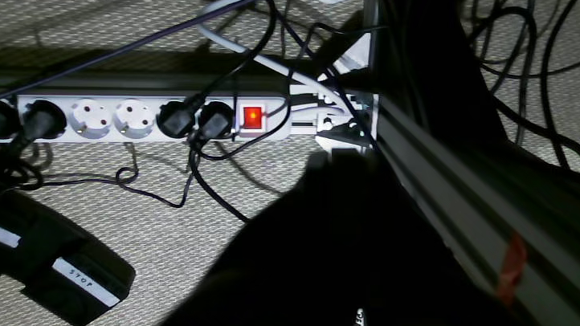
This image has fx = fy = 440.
Euclidean distance the black labelled box at x=18, y=238 to the white power strip at x=140, y=120 (meters) = 0.269
distance from the surface at x=128, y=191 to the surface at x=195, y=158 (meters) = 0.111
closer to viewer the white power strip at x=140, y=120 vs the black labelled box at x=18, y=238 = white power strip
3D dist the surface at x=32, y=124 to the surface at x=226, y=142 (meters) = 0.233
deeper object, the surface at x=32, y=124 vs the surface at x=529, y=84 = surface at x=529, y=84
straight-line distance the surface at x=264, y=120 to the surface at x=529, y=84 (meters) = 0.414
depth reading for the surface at x=226, y=142 (meters) = 0.640
the surface at x=117, y=129 observed depth (meters) = 0.514
